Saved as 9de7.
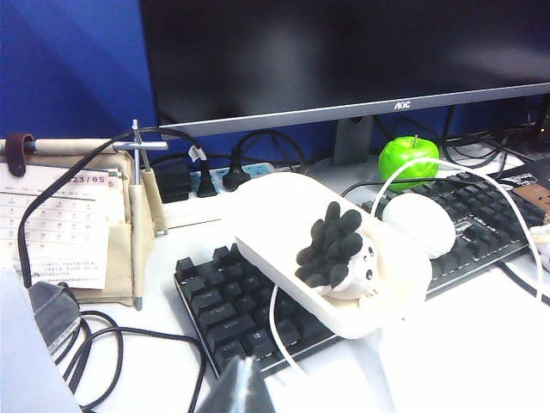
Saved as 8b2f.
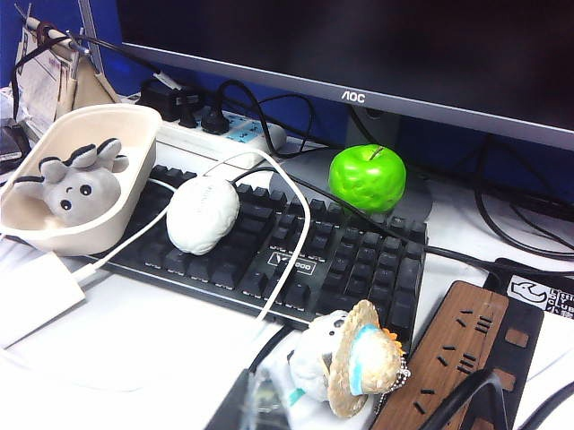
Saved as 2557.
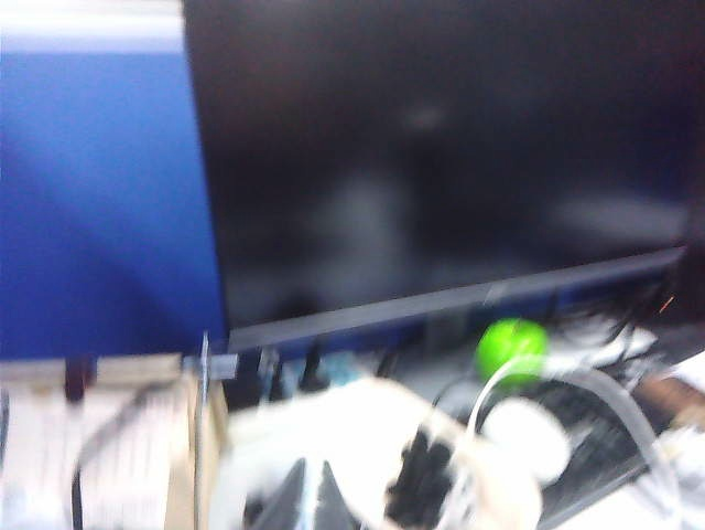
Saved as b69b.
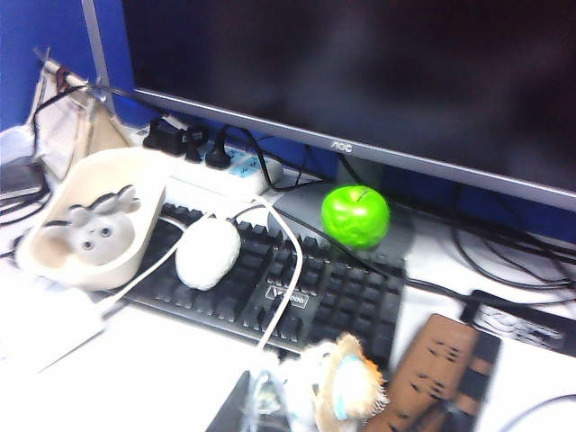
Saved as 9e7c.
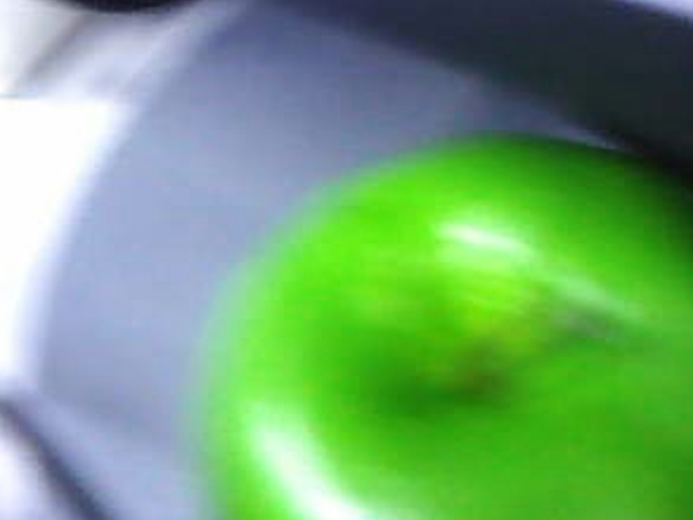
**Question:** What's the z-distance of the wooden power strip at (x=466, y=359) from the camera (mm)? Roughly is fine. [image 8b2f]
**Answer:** 283

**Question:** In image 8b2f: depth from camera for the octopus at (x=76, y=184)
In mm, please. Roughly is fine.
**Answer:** 350

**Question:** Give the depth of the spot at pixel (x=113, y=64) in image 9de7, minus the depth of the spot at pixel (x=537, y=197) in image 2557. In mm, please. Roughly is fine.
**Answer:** -80

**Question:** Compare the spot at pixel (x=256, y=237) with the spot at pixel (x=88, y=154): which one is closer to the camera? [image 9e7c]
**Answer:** spot at pixel (x=256, y=237)

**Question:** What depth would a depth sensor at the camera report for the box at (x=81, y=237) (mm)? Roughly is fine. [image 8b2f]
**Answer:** 327

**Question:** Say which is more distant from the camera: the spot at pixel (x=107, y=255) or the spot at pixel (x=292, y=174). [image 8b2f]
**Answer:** spot at pixel (x=292, y=174)

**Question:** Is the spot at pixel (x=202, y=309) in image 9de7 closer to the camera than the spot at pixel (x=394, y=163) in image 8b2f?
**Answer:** yes

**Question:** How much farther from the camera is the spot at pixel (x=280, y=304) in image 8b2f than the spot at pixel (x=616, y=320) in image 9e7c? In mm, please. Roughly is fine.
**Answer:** 209

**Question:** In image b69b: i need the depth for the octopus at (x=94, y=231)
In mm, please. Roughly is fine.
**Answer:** 399

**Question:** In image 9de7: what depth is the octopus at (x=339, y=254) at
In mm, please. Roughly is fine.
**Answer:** 310

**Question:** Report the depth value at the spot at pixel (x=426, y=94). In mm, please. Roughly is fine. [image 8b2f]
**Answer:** 372

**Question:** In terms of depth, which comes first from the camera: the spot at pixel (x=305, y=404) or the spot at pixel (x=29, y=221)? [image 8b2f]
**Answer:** spot at pixel (x=305, y=404)

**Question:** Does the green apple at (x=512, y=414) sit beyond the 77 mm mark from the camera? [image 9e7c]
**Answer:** yes

